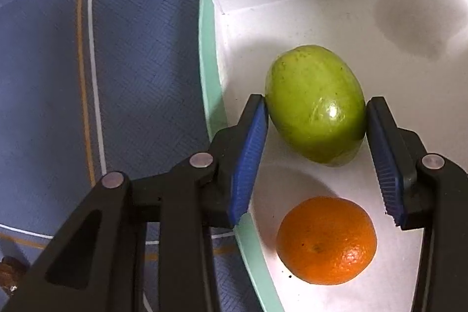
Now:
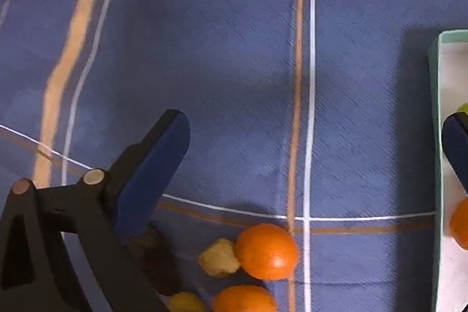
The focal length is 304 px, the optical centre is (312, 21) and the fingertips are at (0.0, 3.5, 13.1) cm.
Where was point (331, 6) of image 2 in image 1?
out of view
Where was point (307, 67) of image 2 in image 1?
[89, 66]
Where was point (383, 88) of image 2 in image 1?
[166, 72]
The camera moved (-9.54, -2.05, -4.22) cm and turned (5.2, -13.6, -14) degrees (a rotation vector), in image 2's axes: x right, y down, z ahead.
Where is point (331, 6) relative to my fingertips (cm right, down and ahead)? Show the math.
Same point in image 1: out of view, so can't triangulate
Estimated depth ≈ 23.4 cm
Right of the camera = (x - centre x) × depth / focal length = (331 - 312) × 23.4 / 304 = 1.5 cm
Down from the camera = (y - centre y) × depth / focal length = (6 - 21) × 23.4 / 304 = -1.2 cm
From the fingertips = (right, down, depth) - fingertips = (1.5, -1.2, 23.4) - (0.0, 3.5, 13.1) = (1.5, -4.7, 10.3) cm
Between the fingers? no
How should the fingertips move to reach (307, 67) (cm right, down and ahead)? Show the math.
Same point in image 1: (89, 66)
Lens distortion: too large to triangulate
Estimated depth ≈ 21.1 cm
Right of the camera = (x - centre x) × depth / focal length = (307 - 312) × 21.1 / 304 = -0.3 cm
Down from the camera = (y - centre y) × depth / focal length = (67 - 21) × 21.1 / 304 = 3.2 cm
From the fingertips = (right, down, depth) - fingertips = (-0.3, 3.2, 21.1) - (0.0, 3.5, 13.1) = (-0.3, -0.3, 8.0) cm
Between the fingers? no
